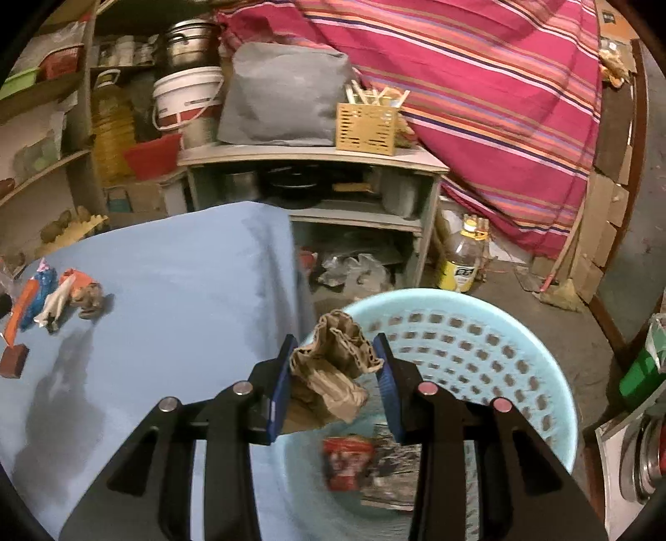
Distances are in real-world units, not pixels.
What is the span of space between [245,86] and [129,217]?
56.1cm

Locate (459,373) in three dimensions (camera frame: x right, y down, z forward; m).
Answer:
(0.152, 0.122, 0.266)

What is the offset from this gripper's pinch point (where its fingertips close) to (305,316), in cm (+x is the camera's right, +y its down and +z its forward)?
(-4.1, 2.2, 21.7)

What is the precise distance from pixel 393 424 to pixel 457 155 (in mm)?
1022

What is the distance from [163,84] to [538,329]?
5.925ft

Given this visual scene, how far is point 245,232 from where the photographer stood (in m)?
0.366

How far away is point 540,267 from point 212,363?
155.9 centimetres

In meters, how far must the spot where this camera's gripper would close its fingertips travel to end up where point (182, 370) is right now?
0.148

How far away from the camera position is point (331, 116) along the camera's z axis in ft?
2.000

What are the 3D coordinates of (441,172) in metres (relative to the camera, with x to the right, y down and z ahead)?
(0.264, -0.248, 0.559)

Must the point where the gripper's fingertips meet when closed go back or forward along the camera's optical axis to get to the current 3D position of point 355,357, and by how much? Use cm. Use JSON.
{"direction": "back", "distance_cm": 3.3}

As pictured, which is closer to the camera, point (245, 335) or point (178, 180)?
point (245, 335)

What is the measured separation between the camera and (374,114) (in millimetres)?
542

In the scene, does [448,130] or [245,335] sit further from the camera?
[448,130]

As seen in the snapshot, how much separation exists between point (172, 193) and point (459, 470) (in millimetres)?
821

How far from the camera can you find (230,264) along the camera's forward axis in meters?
0.301

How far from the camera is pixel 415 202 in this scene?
0.692 meters

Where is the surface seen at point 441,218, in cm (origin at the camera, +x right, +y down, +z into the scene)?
(43.8, -22.4, 96.7)

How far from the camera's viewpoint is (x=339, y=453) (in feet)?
0.852

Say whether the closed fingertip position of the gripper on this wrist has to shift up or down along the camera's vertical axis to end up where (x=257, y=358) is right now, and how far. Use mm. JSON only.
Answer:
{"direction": "down", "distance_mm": 33}

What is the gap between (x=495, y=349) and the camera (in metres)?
0.226

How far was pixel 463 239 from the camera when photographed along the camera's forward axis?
0.872m

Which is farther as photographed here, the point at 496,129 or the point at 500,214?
the point at 500,214

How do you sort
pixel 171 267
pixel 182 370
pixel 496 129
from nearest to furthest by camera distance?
pixel 182 370 → pixel 171 267 → pixel 496 129

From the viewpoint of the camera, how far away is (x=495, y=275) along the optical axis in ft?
3.719

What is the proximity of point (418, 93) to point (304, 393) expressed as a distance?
98.2cm

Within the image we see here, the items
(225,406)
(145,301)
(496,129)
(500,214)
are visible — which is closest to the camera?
(225,406)
